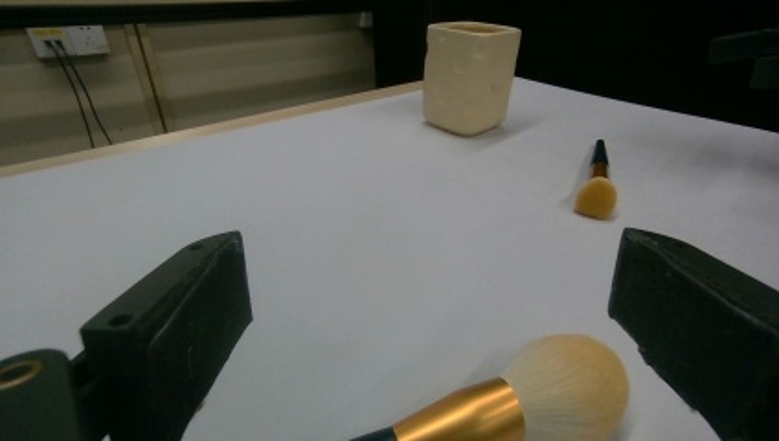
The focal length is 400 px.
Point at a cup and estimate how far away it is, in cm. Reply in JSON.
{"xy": [471, 46], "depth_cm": 39.5}
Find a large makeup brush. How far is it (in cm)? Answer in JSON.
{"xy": [555, 399], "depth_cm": 14.8}
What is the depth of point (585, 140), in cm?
45.5
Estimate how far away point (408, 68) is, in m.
1.335
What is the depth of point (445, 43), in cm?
41.1
